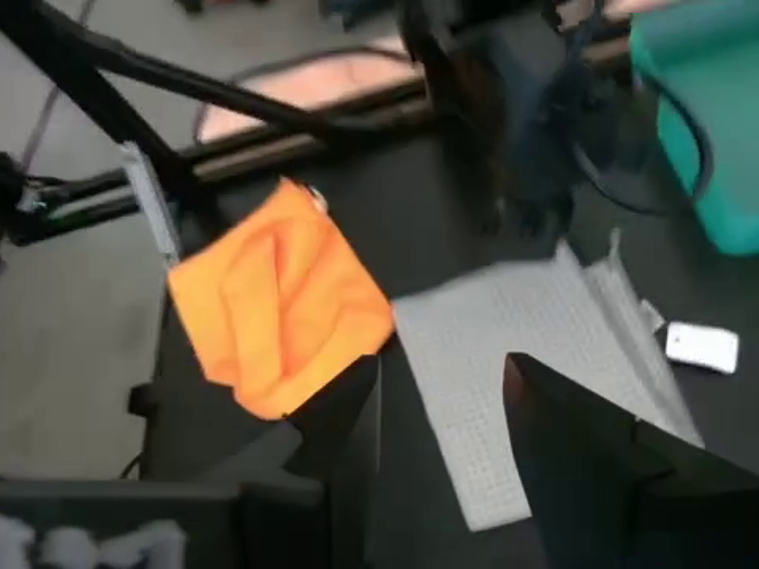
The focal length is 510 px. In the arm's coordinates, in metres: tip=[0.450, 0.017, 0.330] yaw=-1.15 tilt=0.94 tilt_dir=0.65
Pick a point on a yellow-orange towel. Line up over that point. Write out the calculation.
Yellow-orange towel: at (285, 313)
Spot straight below the gripper: (538, 532)
Offset right in the picture: about -0.215 m
Offset up in the picture: about 0.203 m
Picture right, in the arm's axes = (cos(yaw), sin(yaw)) = (cos(-1.15), sin(-1.15)) = (0.408, -0.913)
Picture up, in the arm's axes = (-sin(yaw), cos(yaw)) = (0.913, 0.408)
Move = offset right * picture right + offset up * picture up = -0.215 * (0.408, -0.913) + 0.203 * (0.913, 0.408) = (0.098, 0.279) m
Target = tip + move = (0.450, 0.017) + (0.098, 0.279) = (0.548, 0.296) m
Length of the move = sqrt(0.098^2 + 0.279^2) = 0.296 m
Lined up to begin with (within 0.02 m)? 0.296 >= 0.02, so no
